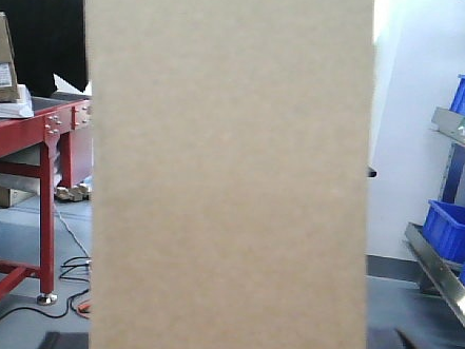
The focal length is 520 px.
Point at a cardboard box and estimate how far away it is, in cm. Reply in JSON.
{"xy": [231, 239], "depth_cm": 8.5}
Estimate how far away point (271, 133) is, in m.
0.085
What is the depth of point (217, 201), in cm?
8.5
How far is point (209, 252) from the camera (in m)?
0.085
